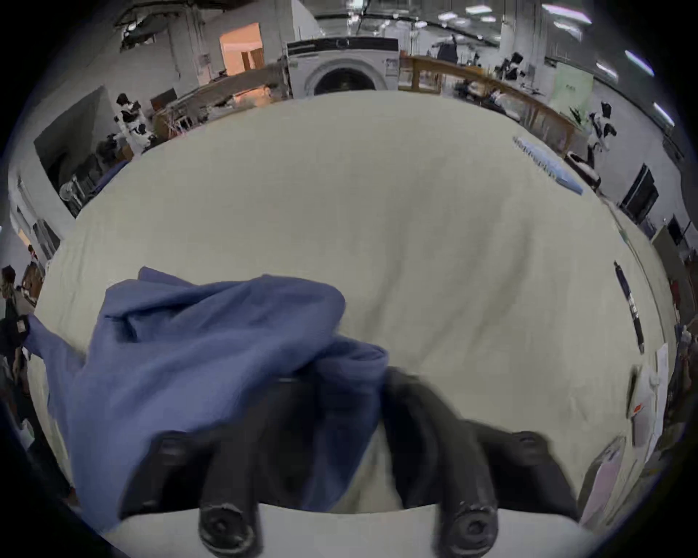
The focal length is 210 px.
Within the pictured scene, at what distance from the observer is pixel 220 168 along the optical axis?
243 mm

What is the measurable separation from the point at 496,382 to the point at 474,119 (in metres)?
0.61

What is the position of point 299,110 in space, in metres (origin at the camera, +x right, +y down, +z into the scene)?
(-0.119, -0.406, 0.381)

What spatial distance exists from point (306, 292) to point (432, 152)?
0.856ft

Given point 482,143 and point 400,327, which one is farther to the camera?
point 482,143

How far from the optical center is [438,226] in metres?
0.16

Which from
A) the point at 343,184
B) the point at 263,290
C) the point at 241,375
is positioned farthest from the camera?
the point at 343,184

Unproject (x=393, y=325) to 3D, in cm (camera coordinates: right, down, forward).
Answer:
(2.7, 2.8, 12.3)

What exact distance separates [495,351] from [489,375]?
1.7cm

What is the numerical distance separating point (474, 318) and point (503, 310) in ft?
0.09

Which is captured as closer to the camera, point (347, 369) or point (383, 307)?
point (347, 369)

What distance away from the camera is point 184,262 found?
156mm

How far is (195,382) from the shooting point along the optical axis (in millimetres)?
77

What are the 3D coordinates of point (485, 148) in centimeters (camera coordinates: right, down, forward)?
(23.6, -22.5, 25.8)

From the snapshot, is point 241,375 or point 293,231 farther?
point 293,231

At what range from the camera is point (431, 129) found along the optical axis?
28.5 cm

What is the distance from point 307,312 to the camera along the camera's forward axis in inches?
3.76

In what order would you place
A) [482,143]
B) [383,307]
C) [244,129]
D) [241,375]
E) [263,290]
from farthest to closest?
1. [244,129]
2. [482,143]
3. [383,307]
4. [263,290]
5. [241,375]

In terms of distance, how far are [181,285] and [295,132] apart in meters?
0.30

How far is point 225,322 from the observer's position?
9.7 cm

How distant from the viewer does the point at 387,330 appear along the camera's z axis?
0.399 feet

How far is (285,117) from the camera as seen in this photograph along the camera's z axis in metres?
0.35

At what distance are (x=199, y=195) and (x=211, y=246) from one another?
0.384 feet
